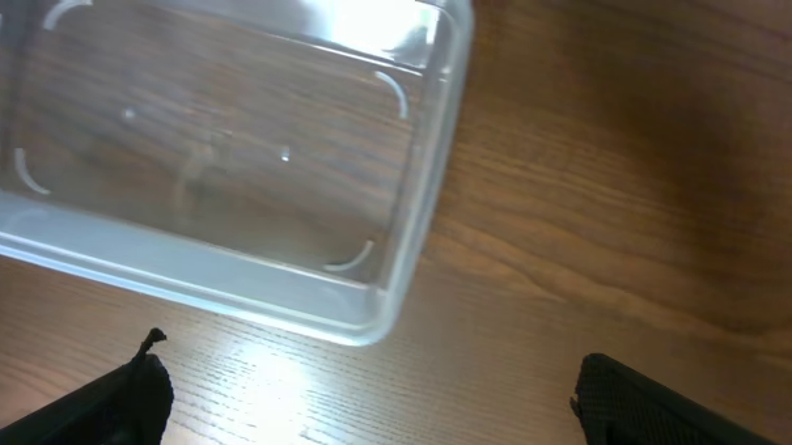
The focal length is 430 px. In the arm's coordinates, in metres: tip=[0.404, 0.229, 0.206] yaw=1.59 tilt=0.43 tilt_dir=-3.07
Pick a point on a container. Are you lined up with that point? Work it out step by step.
Container: pixel (203, 139)
Going straight down, the gripper lands at: (377, 282)
Error right in the image ≈ -0.128 m
Error up in the image ≈ 0.103 m
Image right, in the arm's axes = (cos(yaw), sin(yaw)) = (cos(1.59), sin(1.59)) = (-0.019, 1.000)
Image up, in the arm's axes = (-sin(yaw), cos(yaw)) = (-1.000, -0.019)
Move = error right × image right + error up × image up = -0.128 × (-0.019, 1.000) + 0.103 × (-1.000, -0.019) = (-0.101, -0.130) m
Target = tip + move = (0.404, 0.229) + (-0.101, -0.130) = (0.303, 0.099) m
Distance to move = √((-0.101)² + (-0.130)²) = 0.165 m
Lined up (within 0.02 m)? 0.165 ≥ 0.02, so no
